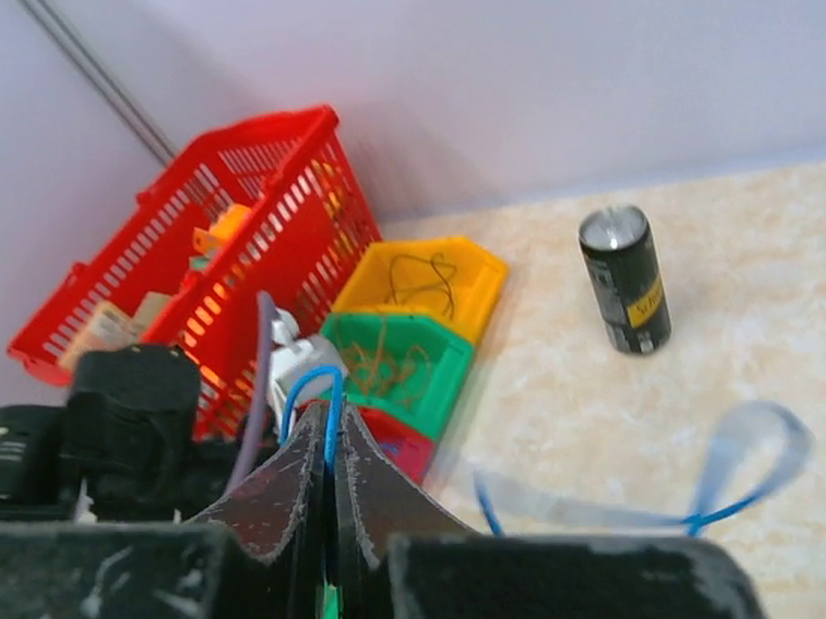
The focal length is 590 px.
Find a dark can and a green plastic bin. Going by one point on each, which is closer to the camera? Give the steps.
Dark can: pixel (614, 233), depth ~ 48.6 cm
Green plastic bin: pixel (422, 401), depth ~ 60.8 cm
Compare the depths: 48.6 < 60.8
Closer: dark can
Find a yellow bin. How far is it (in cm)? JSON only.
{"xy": [445, 278], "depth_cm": 74.4}
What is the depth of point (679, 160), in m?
0.685
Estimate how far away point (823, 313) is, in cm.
50.5
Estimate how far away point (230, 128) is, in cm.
87.4
